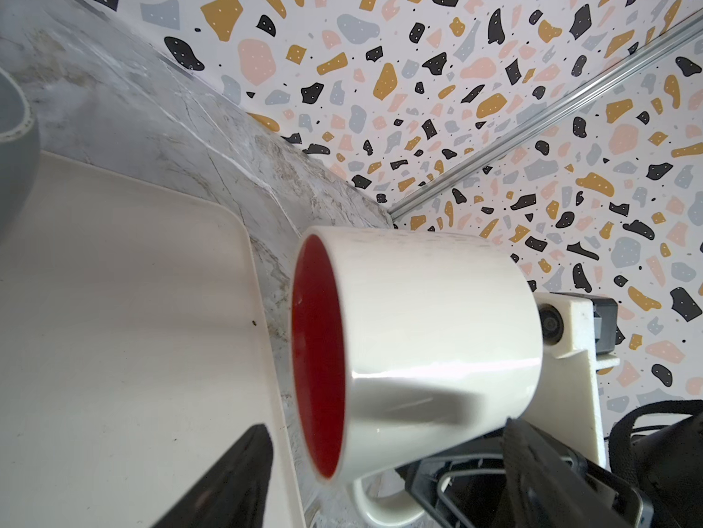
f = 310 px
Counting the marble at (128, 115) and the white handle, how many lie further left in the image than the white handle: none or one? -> One.
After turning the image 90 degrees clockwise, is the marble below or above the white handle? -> Above.
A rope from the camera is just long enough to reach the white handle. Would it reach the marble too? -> No.
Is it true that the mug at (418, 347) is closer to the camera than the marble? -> Yes.
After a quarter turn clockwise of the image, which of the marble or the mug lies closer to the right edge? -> The marble.
